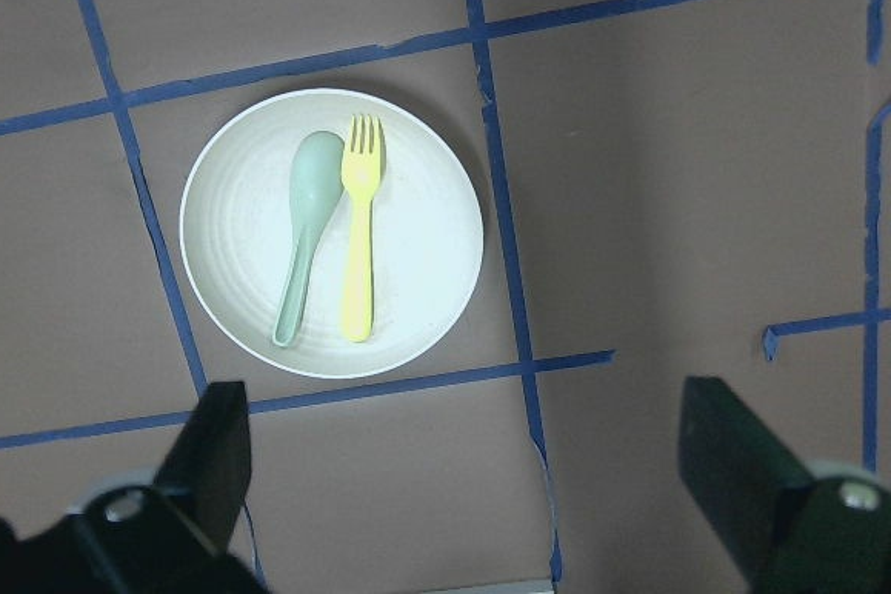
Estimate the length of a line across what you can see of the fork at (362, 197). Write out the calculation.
Physical span ≈ 15.5 cm
Edges: (361, 342), (363, 116)
Apparent span = √((363 - 361)² + (342 - 116)²) = 226 px
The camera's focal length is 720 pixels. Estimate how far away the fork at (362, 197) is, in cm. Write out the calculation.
Distance from the camera = focal length × physical span / apparent span = 720 × 15.5 / 226 = 49.4 cm
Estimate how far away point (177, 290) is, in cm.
51.2
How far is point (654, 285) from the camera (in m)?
0.495
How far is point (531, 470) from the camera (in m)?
0.543
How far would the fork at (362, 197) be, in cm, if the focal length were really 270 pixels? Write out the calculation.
Distance from the camera = focal length × physical span / apparent span = 270 × 15.5 / 226 = 18.5 cm
